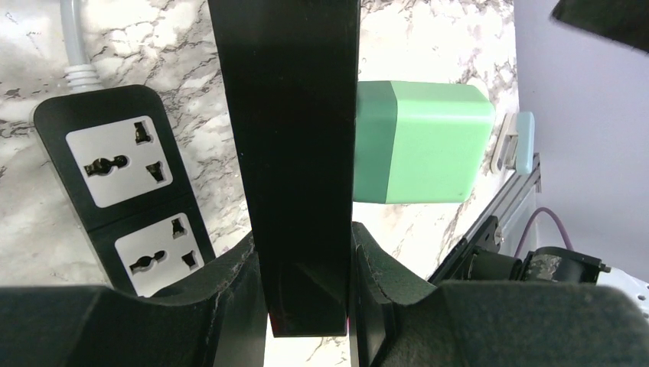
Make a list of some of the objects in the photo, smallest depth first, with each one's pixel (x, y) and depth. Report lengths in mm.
green box: [416, 142], 107 mm
black power strip: [115, 156], 146 mm

